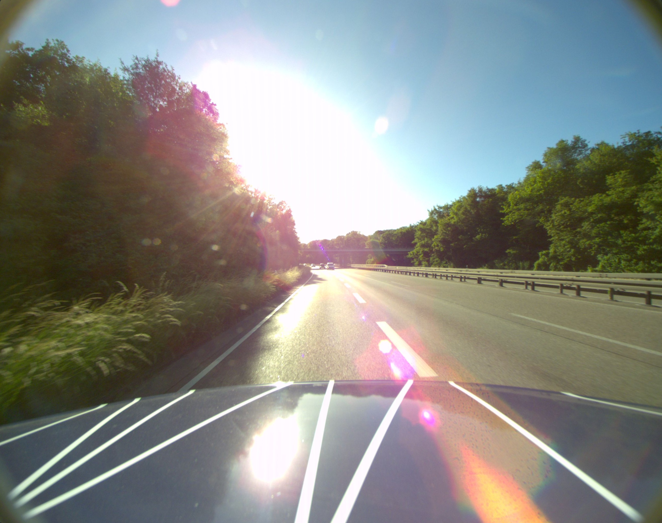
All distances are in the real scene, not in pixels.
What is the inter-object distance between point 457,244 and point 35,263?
162ft

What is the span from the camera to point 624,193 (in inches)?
867

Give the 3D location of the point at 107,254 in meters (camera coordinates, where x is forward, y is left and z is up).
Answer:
(6.95, 6.72, 0.30)

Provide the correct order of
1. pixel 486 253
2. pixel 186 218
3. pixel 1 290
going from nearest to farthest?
1. pixel 1 290
2. pixel 186 218
3. pixel 486 253

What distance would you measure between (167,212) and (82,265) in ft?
15.3

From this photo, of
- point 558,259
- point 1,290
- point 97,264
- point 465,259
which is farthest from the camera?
point 465,259

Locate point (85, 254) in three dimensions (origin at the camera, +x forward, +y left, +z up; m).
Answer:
(6.33, 6.71, 0.27)

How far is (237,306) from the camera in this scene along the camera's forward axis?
6.92m

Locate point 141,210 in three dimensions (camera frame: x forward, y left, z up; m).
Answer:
(9.31, 7.66, 2.16)

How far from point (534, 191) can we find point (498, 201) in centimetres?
902

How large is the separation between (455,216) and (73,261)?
50.5 metres

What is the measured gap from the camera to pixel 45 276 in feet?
19.5

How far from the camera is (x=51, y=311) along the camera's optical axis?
17.7 feet

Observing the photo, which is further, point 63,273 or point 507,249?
point 507,249

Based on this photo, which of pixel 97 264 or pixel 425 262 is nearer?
pixel 97 264

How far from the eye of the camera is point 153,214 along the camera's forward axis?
9.64 metres

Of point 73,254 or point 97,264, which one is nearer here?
point 73,254

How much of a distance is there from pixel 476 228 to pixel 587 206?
20.6 metres

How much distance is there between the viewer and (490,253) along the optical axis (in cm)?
3847

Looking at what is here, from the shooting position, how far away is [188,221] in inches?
482

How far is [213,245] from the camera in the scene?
15.2 metres

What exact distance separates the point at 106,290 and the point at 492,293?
14.7 metres

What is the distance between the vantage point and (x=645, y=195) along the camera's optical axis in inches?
777
